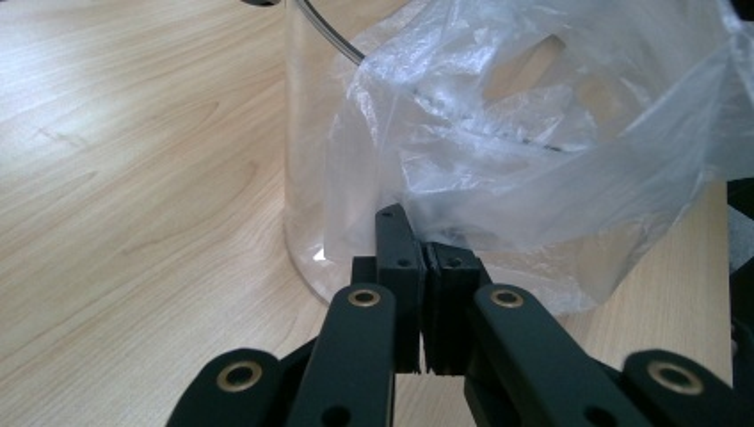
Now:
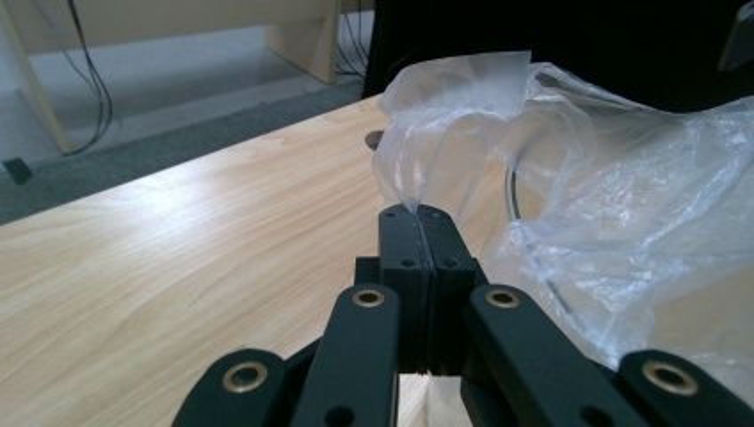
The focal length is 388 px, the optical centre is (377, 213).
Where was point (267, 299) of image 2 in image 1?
[121, 133]
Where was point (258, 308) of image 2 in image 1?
[111, 141]
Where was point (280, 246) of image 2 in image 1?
[133, 87]
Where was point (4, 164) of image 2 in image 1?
out of view
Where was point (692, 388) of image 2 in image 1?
on the gripper
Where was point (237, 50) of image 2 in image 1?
out of view
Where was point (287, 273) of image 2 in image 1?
[142, 110]
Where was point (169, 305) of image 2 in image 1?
[2, 139]
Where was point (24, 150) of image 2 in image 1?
out of view
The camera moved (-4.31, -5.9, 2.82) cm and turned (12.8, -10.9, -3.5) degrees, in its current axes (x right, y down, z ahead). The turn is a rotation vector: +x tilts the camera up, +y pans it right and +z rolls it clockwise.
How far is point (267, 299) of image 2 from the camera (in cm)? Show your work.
In image 1: (121, 133)
Lens distortion: small
Corrected for the turn = (121, 133) rotated by (-12.8, 10.9, 3.5) degrees = (223, 213)
Shift in y = 213 − 299 = -86 px
Pixels from centre = 213 − 213 = 0 px
Depth = (focal length × move down − pixels from centre × move ahead) ÷ shift = (388 × (-5.9) − 0 × 2.82) ÷ (-86) = (-2289.2 − 0) ÷ (-86) = -2289.2 ÷ (-86) = 26.6 cm
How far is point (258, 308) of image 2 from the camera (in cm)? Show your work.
In image 1: (111, 141)
Lens distortion: small
Corrected for the turn = (111, 141) rotated by (-12.8, 10.9, 3.5) degrees = (213, 219)
Shift in y = 219 − 308 = -89 px
Pixels from centre = 219 − 213 = 6 px
Depth = (focal length × move down − pixels from centre × move ahead) ÷ shift = (388 × (-5.9) − 6 × 2.82) ÷ (-89) = (-2289.2 − 16.92) ÷ (-89) = -2306.12 ÷ (-89) = 25.9 cm
